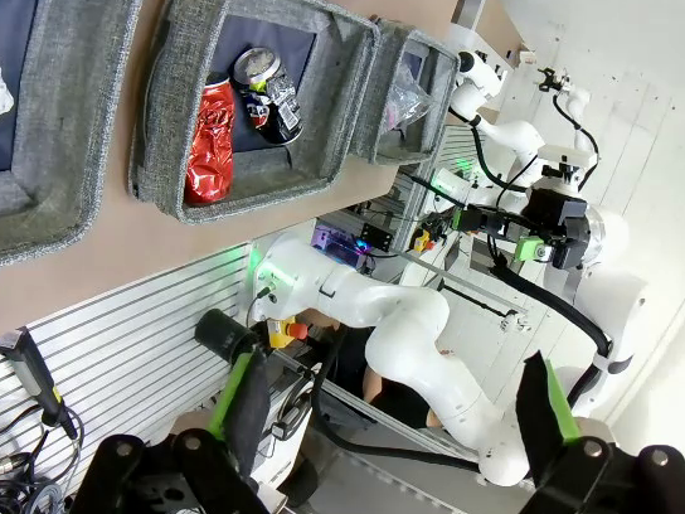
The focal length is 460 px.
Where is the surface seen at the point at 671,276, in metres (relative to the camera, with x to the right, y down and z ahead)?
(2.354, 0.148, 2.687)

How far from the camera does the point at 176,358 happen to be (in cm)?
85.1

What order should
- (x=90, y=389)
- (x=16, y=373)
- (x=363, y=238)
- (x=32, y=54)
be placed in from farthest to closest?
(x=363, y=238), (x=90, y=389), (x=16, y=373), (x=32, y=54)

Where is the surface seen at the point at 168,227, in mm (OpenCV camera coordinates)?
(-193, -32, 481)

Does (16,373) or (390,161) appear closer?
(16,373)

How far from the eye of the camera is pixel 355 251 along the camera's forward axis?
216.8cm

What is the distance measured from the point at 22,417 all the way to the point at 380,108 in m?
0.692

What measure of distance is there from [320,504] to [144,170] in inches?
116.72

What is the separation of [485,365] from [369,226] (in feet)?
6.486

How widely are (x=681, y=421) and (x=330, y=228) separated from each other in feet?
7.781

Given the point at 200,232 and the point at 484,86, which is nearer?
the point at 200,232

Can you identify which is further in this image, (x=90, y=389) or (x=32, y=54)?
(x=90, y=389)

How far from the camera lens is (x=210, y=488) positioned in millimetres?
84

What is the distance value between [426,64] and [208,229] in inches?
22.11

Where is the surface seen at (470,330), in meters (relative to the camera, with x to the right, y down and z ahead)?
(0.991, 0.577, 3.441)

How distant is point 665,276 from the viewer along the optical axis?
2713mm

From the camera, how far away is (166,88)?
340mm

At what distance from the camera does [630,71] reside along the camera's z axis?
2.585 m

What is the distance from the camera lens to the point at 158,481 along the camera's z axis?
0.297 feet

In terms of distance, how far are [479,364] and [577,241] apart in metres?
3.174

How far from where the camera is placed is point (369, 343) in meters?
0.846

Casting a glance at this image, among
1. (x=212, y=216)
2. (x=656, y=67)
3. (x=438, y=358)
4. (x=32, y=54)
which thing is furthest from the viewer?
(x=656, y=67)

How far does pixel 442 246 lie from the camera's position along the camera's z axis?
2525mm
